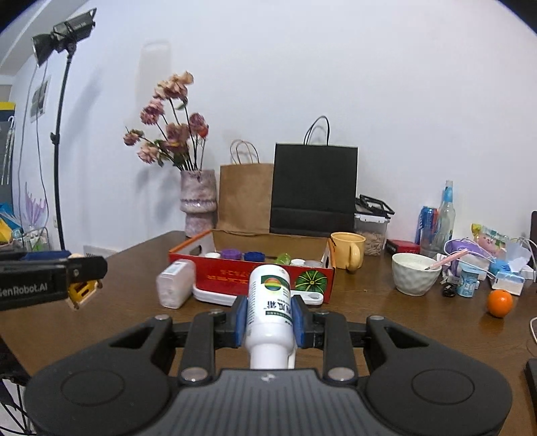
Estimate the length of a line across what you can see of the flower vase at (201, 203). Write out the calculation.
Physical span ≈ 12.9 cm
Edge pixels: (180, 203), (216, 203)
Span in the image = 216 − 180 = 36 px
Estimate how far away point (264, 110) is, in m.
0.805
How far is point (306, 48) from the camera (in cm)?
70.1
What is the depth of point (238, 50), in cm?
75.9
